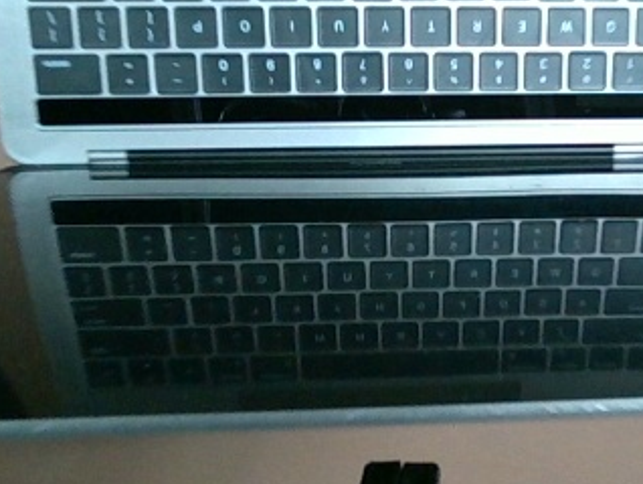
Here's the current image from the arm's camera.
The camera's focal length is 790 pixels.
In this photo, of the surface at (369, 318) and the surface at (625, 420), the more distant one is the surface at (625, 420).
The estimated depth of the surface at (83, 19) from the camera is 32.4 cm.
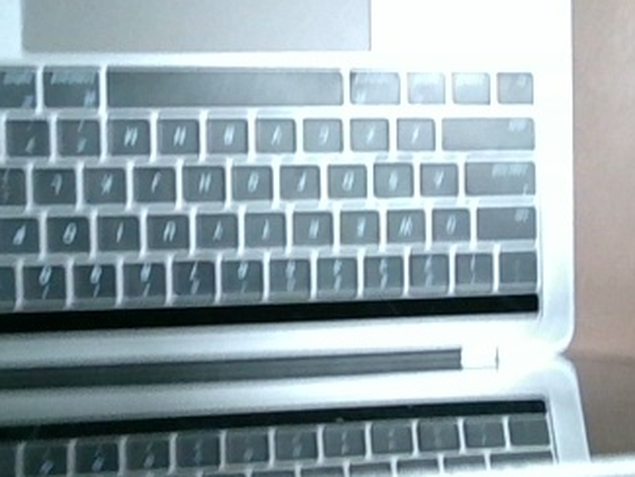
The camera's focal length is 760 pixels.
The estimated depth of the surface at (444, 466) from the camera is 28.0 cm.
